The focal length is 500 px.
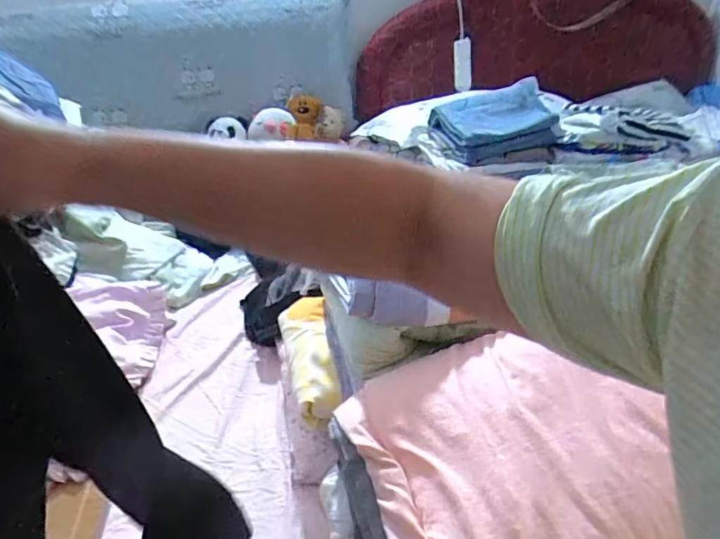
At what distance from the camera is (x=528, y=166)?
1.233m

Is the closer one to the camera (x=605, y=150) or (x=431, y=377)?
(x=431, y=377)

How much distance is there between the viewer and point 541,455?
46.7cm

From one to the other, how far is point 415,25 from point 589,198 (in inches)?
64.63

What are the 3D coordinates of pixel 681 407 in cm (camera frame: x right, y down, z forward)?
(13.6, 5.8, 21.0)

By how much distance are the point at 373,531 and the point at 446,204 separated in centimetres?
33.9

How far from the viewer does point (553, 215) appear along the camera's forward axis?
252 mm

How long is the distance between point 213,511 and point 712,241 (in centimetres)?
54.4

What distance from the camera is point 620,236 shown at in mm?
231

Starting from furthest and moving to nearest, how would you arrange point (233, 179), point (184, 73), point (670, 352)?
point (184, 73) > point (233, 179) > point (670, 352)

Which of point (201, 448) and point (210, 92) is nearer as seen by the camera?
point (201, 448)

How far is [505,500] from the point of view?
43.4 cm

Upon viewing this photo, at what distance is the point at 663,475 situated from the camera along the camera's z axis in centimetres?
44.4

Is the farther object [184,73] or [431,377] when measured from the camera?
[184,73]

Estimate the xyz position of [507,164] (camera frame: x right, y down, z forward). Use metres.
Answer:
(0.362, -0.257, 1.218)

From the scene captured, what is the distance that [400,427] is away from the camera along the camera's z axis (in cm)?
51.7

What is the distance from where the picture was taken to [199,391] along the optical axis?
88.8 cm

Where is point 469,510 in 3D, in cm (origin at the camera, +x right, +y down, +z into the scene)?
(9.6, 21.2, 43.7)

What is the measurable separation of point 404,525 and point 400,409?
0.117 meters

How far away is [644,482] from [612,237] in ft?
1.062

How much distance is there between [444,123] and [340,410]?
931 millimetres

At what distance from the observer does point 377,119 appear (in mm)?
1593

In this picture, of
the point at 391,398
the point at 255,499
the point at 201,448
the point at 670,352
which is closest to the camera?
the point at 670,352
